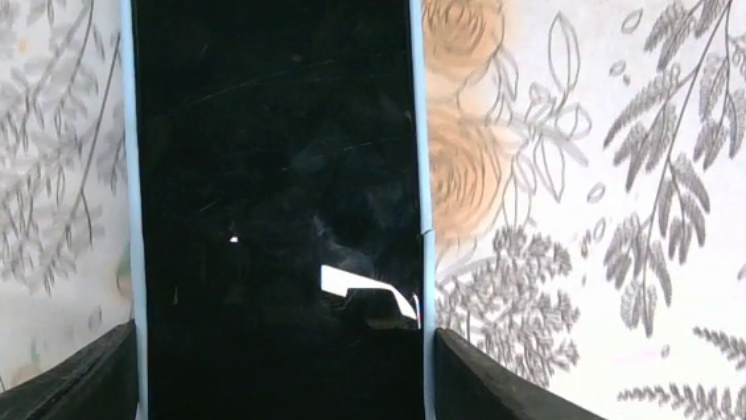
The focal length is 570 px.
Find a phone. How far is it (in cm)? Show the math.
Position in the image: (273, 65)
Endpoints: (131, 218), (429, 205)
Span in the image = sqrt((429 - 131)^2 + (218 - 205)^2) = 298 px
True span ≈ 7.5 cm
Depth = focal length * true span / span in the image = 570 * 7.5 / 298 = 14.3 cm
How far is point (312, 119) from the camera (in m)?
0.142
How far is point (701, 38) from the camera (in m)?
0.155
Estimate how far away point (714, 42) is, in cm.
15.5
